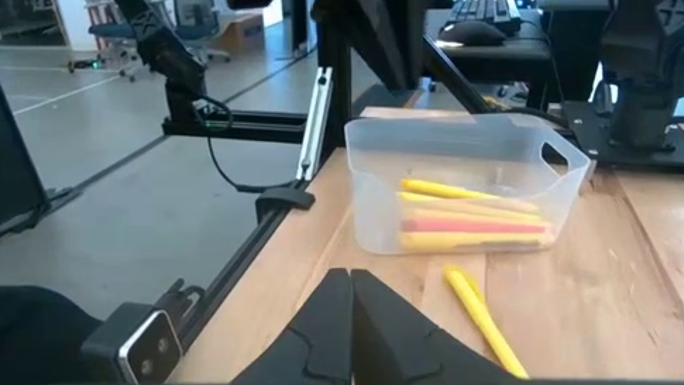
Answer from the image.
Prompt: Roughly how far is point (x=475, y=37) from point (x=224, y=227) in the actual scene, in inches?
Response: ~55.3 in

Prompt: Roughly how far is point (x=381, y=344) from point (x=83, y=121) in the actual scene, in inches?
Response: ~150.6 in

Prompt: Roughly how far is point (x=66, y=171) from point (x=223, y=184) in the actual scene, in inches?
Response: ~39.4 in

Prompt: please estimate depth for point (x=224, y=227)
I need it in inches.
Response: ~77.9 in

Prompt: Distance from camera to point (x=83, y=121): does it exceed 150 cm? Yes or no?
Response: yes

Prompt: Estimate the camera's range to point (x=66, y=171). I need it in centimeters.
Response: ~255.1 cm

